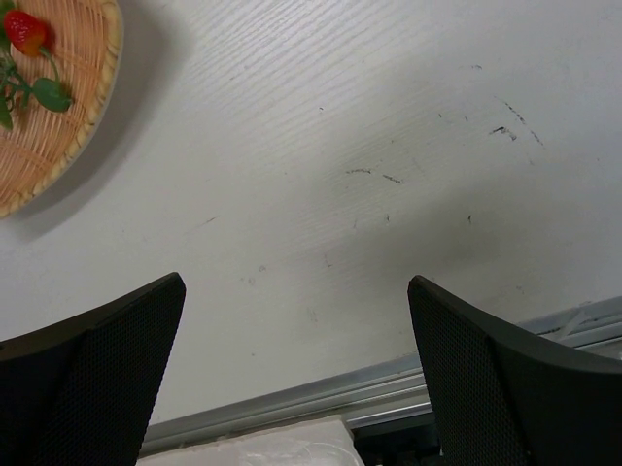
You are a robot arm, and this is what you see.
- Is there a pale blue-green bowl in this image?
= no
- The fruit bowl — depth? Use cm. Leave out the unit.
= 25
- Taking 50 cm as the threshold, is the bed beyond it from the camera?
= can't see any bed
